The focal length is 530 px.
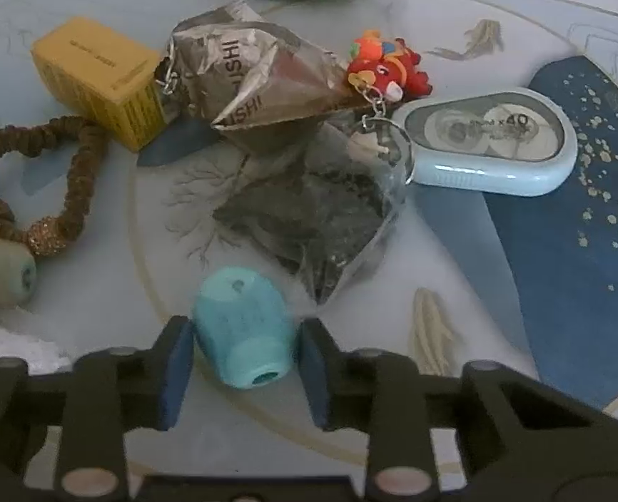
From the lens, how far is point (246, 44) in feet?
0.587

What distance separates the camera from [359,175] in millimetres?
185

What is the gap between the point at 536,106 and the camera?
0.207 m

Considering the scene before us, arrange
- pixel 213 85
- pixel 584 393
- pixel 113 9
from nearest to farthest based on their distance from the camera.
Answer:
pixel 584 393, pixel 213 85, pixel 113 9

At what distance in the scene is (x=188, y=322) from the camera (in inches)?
5.11

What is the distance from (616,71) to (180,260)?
0.242 m

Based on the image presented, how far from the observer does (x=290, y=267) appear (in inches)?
7.39

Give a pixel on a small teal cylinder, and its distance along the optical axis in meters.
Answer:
[246,333], 0.133 meters

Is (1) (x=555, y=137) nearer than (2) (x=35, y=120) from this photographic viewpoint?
Yes

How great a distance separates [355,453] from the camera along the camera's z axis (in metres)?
0.157

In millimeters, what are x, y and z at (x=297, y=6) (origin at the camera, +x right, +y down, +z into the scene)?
(-4, -131, 264)

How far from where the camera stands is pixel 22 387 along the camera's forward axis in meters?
0.080

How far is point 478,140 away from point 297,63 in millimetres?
77

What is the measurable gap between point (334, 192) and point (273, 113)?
3.5 centimetres

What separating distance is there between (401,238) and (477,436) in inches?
4.64

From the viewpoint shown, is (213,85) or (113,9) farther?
(113,9)

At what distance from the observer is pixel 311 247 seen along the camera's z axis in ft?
0.572

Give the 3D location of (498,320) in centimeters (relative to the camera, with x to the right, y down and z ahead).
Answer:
(6.7, 2.5, 17.7)
